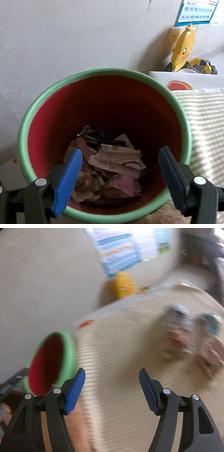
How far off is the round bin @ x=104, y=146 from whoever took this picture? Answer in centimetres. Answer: Approx. 33.3cm
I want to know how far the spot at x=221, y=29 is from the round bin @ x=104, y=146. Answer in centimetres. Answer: Approx. 127.3cm
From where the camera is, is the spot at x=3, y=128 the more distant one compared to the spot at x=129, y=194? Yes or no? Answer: Yes
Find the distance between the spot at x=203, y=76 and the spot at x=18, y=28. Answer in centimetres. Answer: Approx. 45.8cm
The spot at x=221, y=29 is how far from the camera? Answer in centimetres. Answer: Approx. 91.5cm
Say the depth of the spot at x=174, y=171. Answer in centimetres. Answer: Approx. 8.2cm
